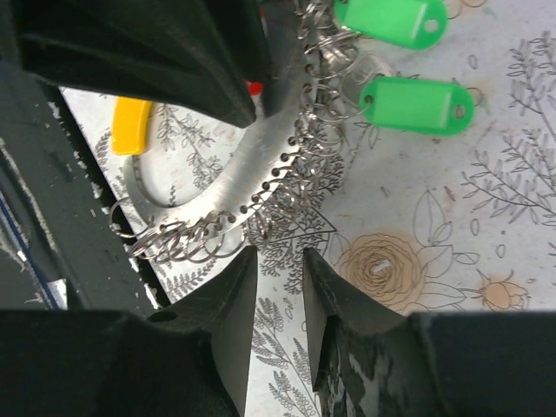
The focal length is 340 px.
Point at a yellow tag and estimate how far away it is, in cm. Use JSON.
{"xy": [130, 126], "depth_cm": 17.1}
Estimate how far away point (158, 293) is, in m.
0.188
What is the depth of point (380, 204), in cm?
15.8
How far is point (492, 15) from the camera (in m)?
0.140
